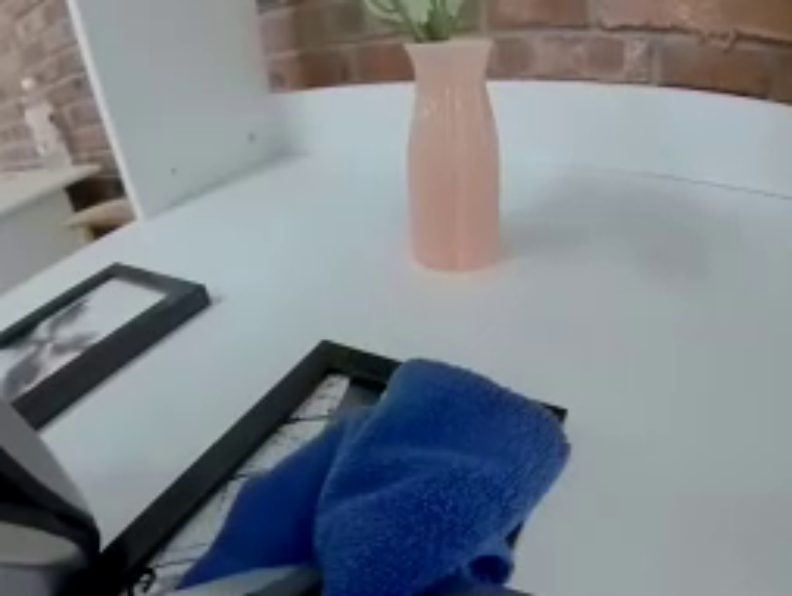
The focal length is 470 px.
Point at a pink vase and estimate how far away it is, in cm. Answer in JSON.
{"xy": [453, 141], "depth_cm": 24.1}
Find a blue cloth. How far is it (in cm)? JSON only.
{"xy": [403, 500], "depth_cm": 9.7}
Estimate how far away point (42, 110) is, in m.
0.907
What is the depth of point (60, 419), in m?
0.219
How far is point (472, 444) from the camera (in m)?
0.110
